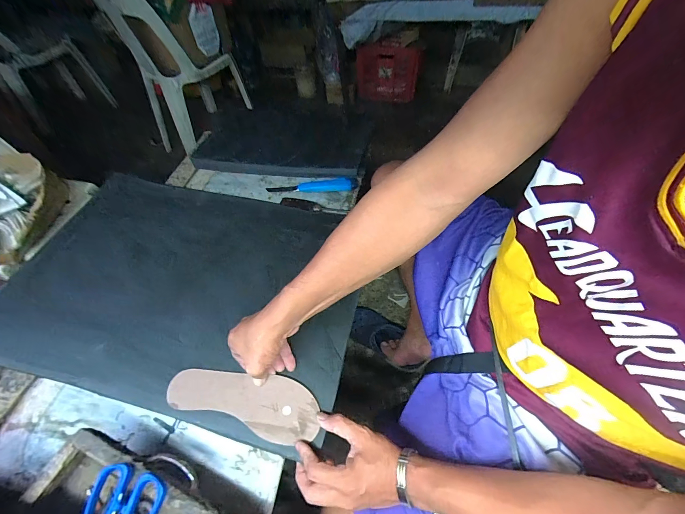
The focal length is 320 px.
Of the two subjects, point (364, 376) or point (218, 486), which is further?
point (364, 376)

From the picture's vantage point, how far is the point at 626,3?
0.644ft

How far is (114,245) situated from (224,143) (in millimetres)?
353

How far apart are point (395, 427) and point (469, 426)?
51.5cm

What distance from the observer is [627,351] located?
0.796 feet

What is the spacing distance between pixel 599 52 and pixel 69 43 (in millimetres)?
2322

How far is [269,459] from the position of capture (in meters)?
0.446

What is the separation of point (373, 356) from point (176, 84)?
1485 millimetres

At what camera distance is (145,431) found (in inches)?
18.74

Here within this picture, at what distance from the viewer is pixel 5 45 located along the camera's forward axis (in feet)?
5.130

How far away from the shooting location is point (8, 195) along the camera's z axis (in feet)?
2.686

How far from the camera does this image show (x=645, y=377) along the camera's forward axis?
22.8cm

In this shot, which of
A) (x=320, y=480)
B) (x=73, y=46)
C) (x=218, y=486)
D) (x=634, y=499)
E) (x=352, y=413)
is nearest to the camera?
(x=634, y=499)

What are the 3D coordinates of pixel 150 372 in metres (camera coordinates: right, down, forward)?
(-0.313, 0.189, 0.514)

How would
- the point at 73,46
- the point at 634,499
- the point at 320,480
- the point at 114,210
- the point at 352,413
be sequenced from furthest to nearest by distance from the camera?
the point at 73,46 → the point at 352,413 → the point at 114,210 → the point at 320,480 → the point at 634,499

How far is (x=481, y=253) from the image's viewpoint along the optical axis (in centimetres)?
56.5

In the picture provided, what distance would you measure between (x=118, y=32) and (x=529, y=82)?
5.475ft

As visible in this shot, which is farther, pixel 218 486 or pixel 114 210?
pixel 114 210

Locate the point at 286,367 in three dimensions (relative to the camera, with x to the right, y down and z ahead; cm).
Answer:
(-8.8, 17.3, 49.2)

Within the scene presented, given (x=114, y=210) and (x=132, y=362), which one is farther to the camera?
(x=114, y=210)

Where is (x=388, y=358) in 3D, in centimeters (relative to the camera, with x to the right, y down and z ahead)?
(14.1, 31.0, 96.2)

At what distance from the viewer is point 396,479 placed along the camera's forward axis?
15.34 inches

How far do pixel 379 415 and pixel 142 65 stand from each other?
171.3 cm
